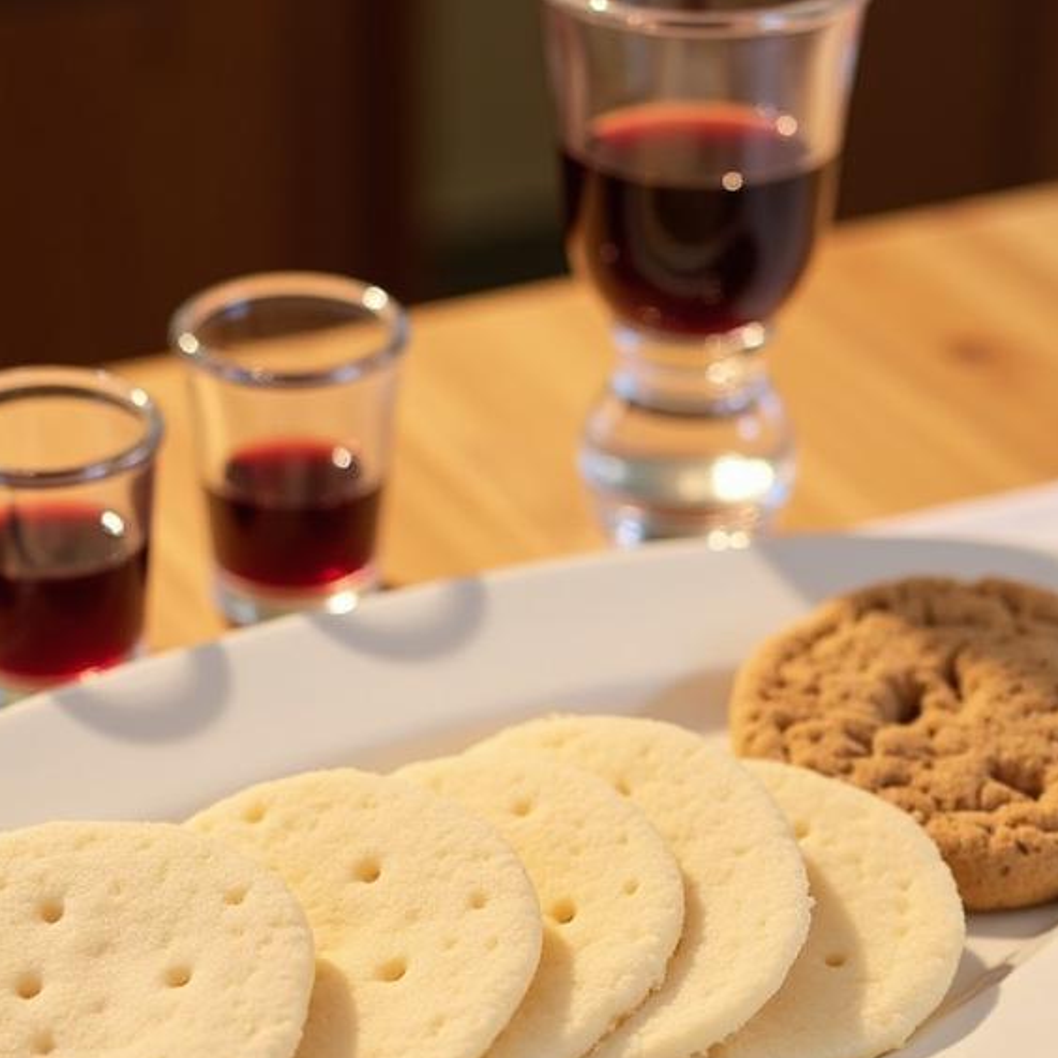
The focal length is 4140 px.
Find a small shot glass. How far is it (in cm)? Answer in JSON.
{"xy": [291, 436], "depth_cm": 76.9}
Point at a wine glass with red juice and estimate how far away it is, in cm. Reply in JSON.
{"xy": [695, 186], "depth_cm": 78.0}
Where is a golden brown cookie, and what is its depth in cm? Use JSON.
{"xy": [978, 725], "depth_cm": 69.9}
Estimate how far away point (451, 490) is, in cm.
83.8
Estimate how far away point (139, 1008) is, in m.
0.62
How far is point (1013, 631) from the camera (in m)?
0.72
